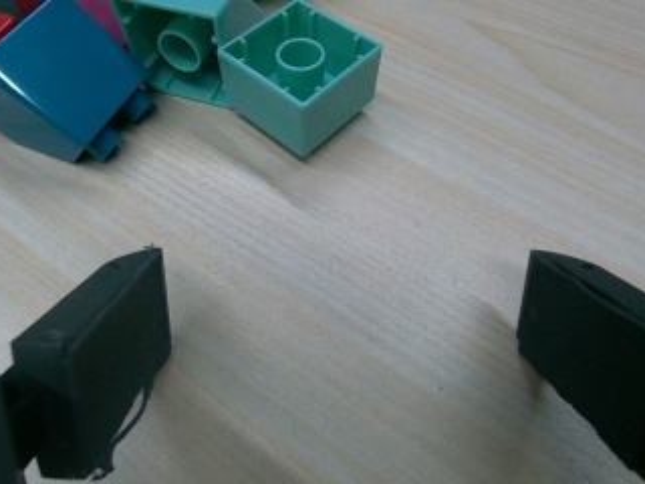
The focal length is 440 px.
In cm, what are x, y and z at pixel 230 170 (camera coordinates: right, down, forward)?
(-2.7, -2.1, 12.6)

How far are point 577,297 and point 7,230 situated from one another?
0.438 feet

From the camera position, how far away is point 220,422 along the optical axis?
0.09 meters

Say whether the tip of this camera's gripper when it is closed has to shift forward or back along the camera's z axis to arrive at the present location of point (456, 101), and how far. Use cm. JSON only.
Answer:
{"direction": "forward", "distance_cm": 2.9}

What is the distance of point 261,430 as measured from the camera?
93mm

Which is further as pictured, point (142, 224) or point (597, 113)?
point (597, 113)

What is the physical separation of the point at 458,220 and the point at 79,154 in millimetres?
105

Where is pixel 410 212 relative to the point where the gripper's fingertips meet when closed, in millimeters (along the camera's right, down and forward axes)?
(19, -14, 8)

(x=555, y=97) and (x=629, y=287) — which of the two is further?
(x=555, y=97)

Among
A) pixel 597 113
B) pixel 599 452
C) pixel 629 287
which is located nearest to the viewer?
pixel 629 287

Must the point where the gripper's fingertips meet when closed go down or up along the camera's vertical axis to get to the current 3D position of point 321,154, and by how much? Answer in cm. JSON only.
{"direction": "up", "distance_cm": 3.2}

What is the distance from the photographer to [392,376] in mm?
99

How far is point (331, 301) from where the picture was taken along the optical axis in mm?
107

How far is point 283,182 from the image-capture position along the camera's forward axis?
12.4 cm

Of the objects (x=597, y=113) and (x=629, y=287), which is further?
(x=597, y=113)

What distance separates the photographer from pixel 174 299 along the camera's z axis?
0.11 meters

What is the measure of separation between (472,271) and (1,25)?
153mm

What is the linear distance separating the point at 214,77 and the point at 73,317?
0.333 ft

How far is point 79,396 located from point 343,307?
2.47 inches

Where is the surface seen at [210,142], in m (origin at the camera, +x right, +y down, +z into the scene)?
(-0.034, -0.030, 0.131)

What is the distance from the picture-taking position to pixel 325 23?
0.12 m

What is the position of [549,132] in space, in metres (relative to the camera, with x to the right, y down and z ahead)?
(0.069, -0.034, 0.136)

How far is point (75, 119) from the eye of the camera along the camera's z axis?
11.2 centimetres

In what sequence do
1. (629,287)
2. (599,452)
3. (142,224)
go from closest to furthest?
1. (629,287)
2. (599,452)
3. (142,224)

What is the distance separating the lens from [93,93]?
116 millimetres

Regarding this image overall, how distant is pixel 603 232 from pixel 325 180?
76 mm

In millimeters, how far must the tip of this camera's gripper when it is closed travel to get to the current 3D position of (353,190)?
24
